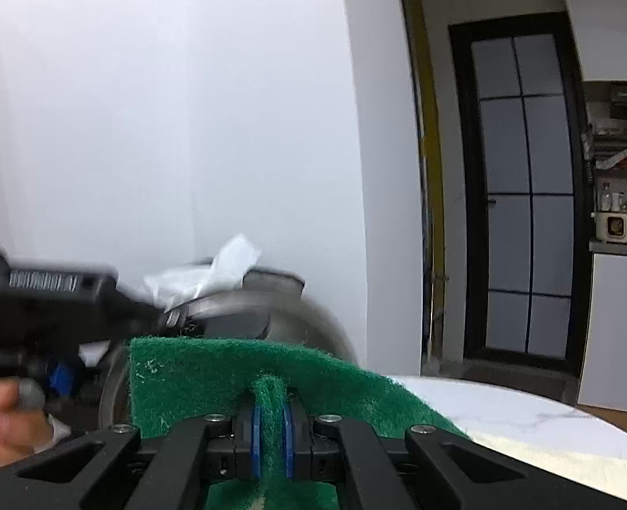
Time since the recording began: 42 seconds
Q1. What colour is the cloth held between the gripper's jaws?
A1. The cloth is green.

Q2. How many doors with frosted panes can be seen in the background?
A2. Just one

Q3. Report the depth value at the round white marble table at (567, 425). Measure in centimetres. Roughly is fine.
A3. The estimated depth of the round white marble table at (567, 425) from the camera is 36 centimetres.

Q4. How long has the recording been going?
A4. The recording has been going for 42 seconds.

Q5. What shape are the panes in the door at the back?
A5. Rectangular

